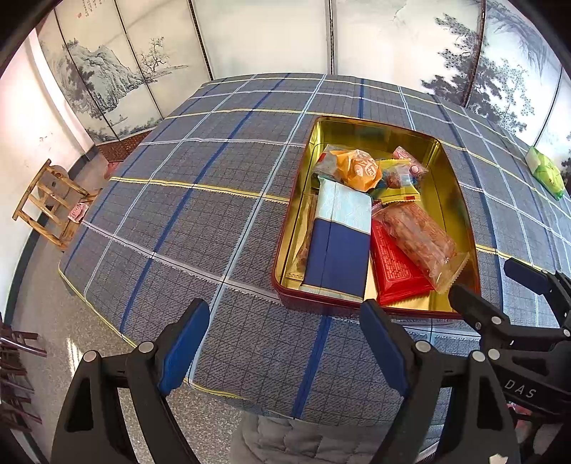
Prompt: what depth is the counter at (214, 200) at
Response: Maybe 262mm.

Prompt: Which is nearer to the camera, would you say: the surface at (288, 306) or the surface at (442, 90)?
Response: Should be the surface at (288, 306).

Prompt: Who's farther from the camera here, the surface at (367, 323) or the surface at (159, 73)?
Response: the surface at (159, 73)

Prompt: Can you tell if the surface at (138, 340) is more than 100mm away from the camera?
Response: yes

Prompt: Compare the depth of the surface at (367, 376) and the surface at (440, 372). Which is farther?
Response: My answer is the surface at (367, 376).

